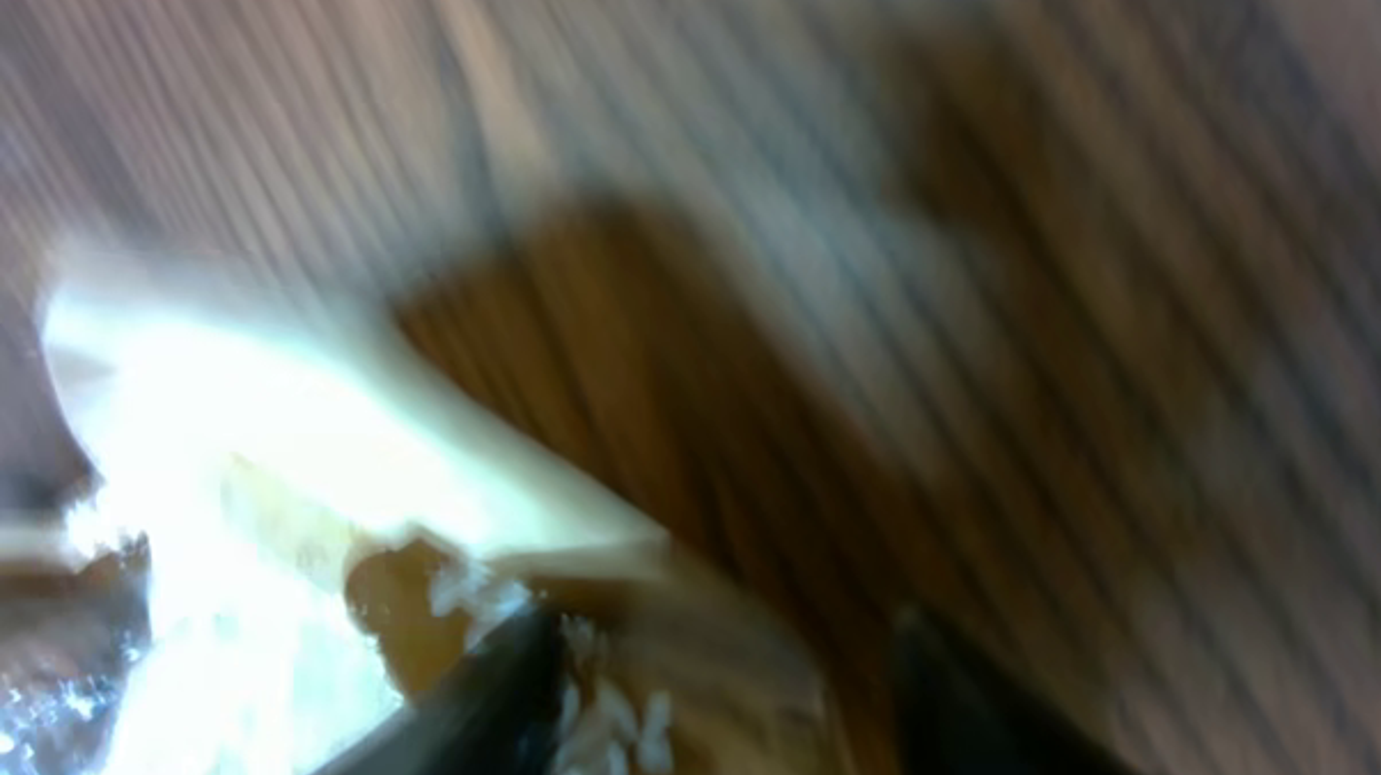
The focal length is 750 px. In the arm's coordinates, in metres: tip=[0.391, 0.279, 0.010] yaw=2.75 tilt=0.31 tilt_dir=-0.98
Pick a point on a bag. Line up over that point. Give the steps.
Bag: at (274, 507)
Where the gripper would land: (750, 584)
Gap right in the image ~ -0.076 m
Gap up in the image ~ 0.005 m
Image right, in the arm's axes = (cos(yaw), sin(yaw)) = (cos(2.75), sin(2.75)) = (-0.924, 0.382)
Image up, in the arm's axes = (-sin(yaw), cos(yaw)) = (-0.382, -0.924)
Move = gap right * image right + gap up * image up = -0.076 * (-0.924, 0.382) + 0.005 * (-0.382, -0.924) = (0.068, -0.034) m
New position = tip + move = (0.391, 0.279) + (0.068, -0.034) = (0.459, 0.245) m
Distance to move = sqrt(0.068**2 + (-0.034)**2) = 0.076 m
Lined up already (within 0.02 m)? 0.076 >= 0.02, so no
